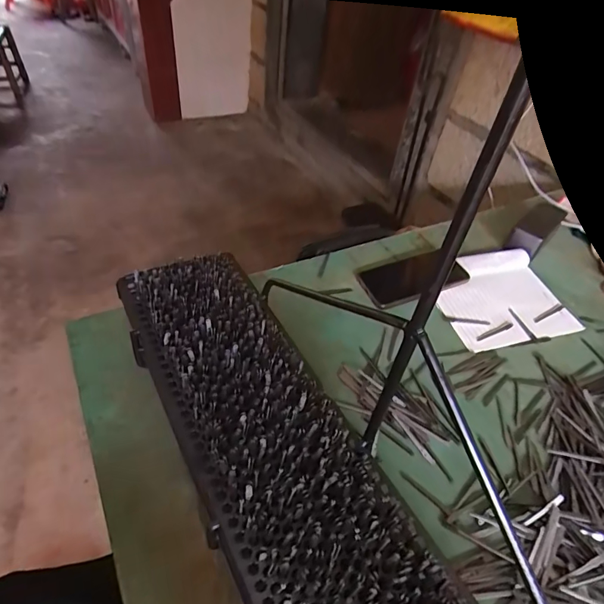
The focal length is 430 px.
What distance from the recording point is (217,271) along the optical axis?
20.12 inches

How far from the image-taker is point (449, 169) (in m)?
1.332

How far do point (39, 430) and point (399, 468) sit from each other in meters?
1.007

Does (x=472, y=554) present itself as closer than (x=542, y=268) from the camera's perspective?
Yes

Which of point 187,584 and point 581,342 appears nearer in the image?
point 187,584

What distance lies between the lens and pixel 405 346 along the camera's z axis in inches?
11.64

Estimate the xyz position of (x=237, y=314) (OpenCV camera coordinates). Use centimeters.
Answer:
(-6.9, 1.3, 46.3)

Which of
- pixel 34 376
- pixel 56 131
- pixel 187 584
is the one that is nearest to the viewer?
pixel 187 584

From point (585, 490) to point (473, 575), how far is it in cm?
16.3

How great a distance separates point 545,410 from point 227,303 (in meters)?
0.402

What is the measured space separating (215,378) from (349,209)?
1316 mm

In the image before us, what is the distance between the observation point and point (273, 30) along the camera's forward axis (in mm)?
2002

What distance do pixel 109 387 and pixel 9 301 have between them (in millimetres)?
1099

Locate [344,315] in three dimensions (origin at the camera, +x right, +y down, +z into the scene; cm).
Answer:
(5.9, 1.9, 59.5)

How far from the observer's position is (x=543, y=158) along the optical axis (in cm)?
109.8

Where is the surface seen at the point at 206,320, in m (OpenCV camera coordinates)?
(-0.100, 0.019, 0.451)

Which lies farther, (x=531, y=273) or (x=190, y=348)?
(x=531, y=273)

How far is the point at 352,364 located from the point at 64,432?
2.941 ft

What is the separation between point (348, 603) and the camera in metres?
0.301

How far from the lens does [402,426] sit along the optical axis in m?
0.481

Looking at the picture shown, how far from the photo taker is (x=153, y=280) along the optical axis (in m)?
0.492

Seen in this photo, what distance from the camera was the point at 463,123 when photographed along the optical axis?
1.269m

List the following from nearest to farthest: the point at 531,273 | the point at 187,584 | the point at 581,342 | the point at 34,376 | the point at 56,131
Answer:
the point at 187,584
the point at 581,342
the point at 531,273
the point at 34,376
the point at 56,131
